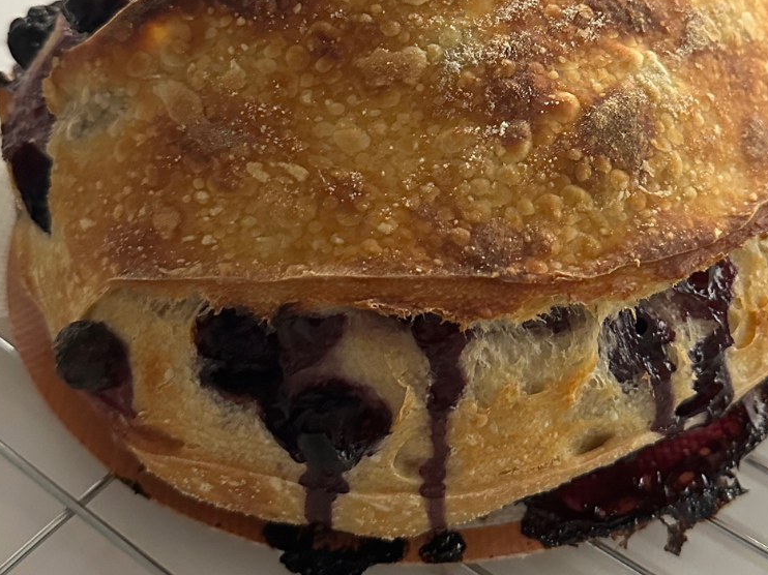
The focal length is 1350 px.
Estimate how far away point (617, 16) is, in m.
0.349
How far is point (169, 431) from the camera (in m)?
0.344
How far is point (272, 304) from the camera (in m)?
0.323
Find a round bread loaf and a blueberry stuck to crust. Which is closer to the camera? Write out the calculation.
Round bread loaf: pixel (419, 150), depth: about 32.8 cm
Blueberry stuck to crust: pixel (33, 182), depth: about 36.2 cm
Comparison: 32.8 < 36.2
Answer: round bread loaf
